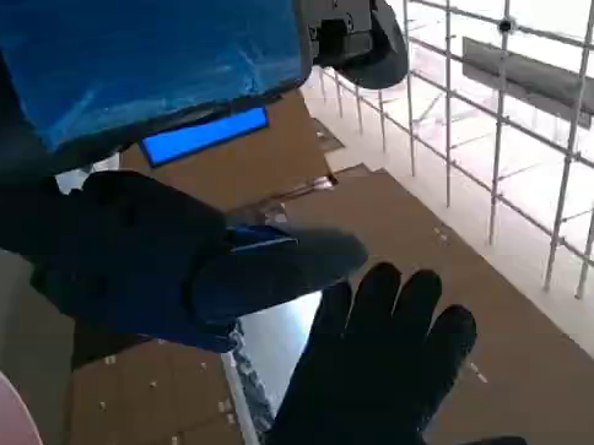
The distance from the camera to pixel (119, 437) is two hundred thirty-five centimetres.
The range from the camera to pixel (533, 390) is two hundred nine centimetres.
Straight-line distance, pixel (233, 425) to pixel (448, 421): one hundred one centimetres.
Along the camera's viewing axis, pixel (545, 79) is three hundred four centimetres out.
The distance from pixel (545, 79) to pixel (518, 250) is one hundred eighteen centimetres.
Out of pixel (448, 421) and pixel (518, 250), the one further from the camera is pixel (518, 250).
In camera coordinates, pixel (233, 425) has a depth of two hundred thirty-four centimetres.
